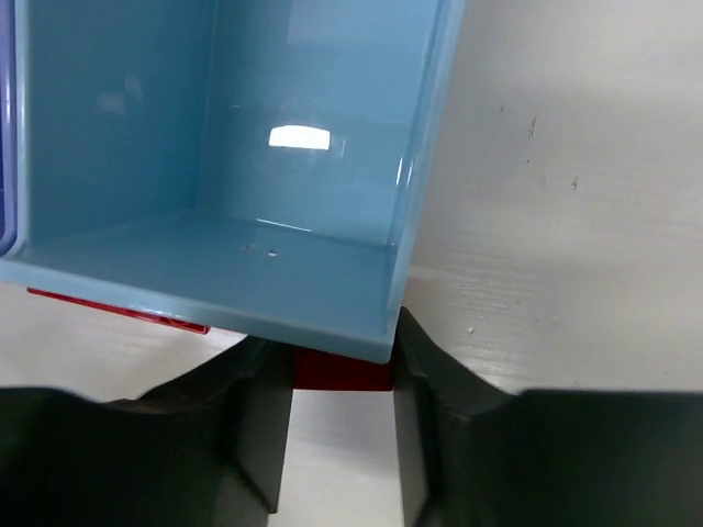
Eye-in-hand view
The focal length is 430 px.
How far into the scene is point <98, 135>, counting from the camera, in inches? 3.6 in
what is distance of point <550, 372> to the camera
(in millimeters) 151 mm
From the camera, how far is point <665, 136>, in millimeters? 132 mm
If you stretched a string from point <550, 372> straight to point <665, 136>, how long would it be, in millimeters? 85 mm
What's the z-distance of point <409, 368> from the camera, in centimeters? 9.1 cm
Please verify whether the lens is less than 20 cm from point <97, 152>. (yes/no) yes
